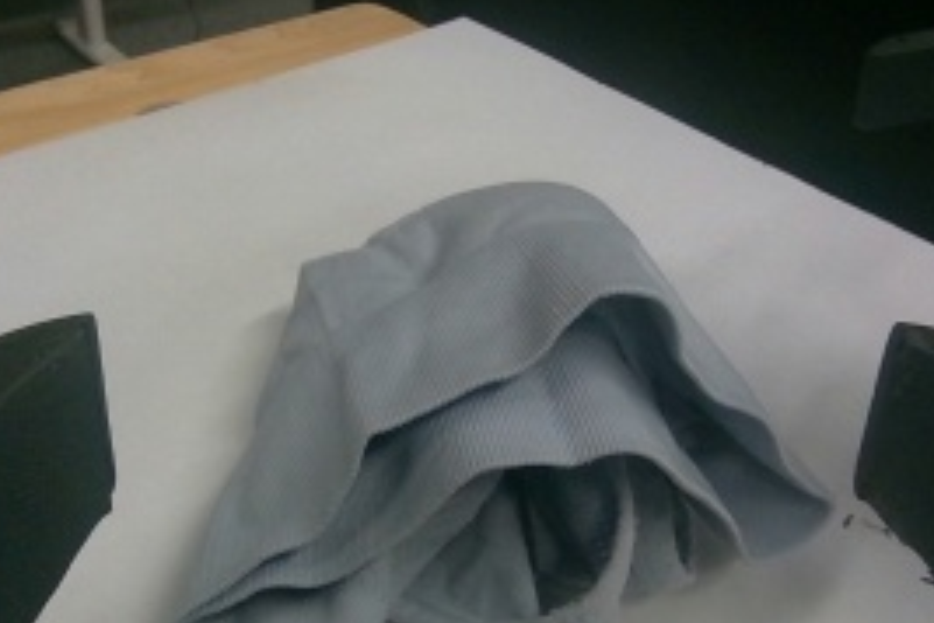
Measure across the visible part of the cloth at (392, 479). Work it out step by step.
Real span ≈ 15.2 cm
Opposite edges: (189, 575), (705, 332)
Span in pixels = sqrt((705 - 189)^2 + (575 - 332)^2) = 570 px
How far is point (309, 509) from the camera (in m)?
0.197
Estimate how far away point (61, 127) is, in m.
0.433
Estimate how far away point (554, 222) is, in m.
0.225
